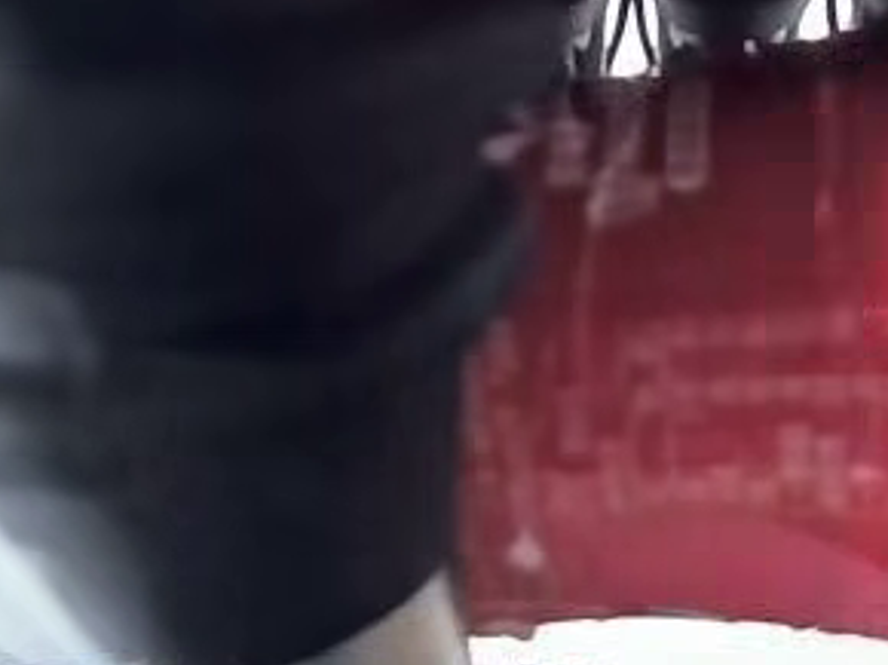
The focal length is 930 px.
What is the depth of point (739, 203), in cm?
8.3
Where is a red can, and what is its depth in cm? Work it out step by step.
Location: (816, 381)
Opposite edges: (765, 620), (777, 34)
Size in pixels = sqrt((777 - 765)^2 + (620 - 34)^2) = 586 px
Physical size ≈ 5.6 cm
Depth = focal length * physical size / size in pixels = 930 * 5.6 / 586 = 8.9 cm
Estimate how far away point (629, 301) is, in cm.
8.4
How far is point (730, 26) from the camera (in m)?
0.093
